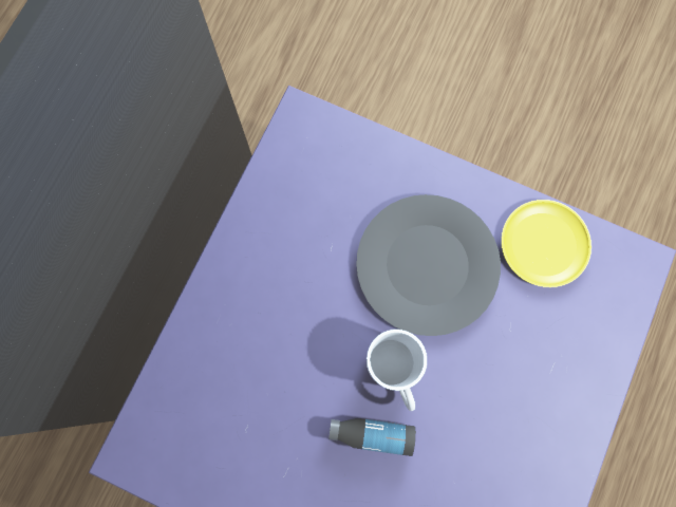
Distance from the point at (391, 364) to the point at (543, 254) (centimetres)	30.8 cm
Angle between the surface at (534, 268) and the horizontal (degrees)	2°
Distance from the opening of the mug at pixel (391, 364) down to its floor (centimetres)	9.1 cm
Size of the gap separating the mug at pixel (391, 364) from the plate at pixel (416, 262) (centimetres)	1.3 cm
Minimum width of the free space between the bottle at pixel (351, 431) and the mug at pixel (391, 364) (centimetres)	2.6 cm
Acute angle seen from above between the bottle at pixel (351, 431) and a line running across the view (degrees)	8°
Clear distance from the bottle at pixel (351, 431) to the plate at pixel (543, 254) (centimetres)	28.9 cm
